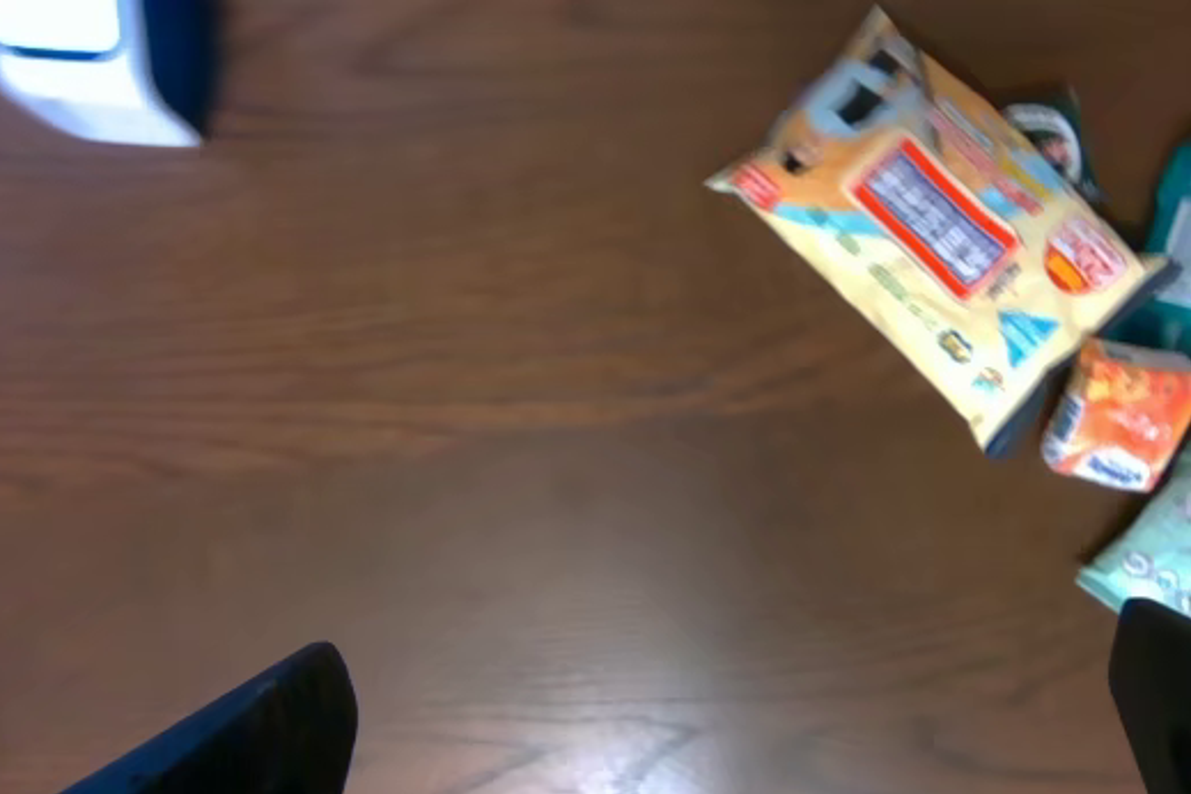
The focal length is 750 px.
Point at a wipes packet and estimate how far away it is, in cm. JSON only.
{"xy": [900, 184], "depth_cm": 39.2}
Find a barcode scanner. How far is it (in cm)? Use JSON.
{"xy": [104, 65], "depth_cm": 40.8}
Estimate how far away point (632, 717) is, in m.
0.430
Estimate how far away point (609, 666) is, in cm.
43.3
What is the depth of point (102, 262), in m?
0.472
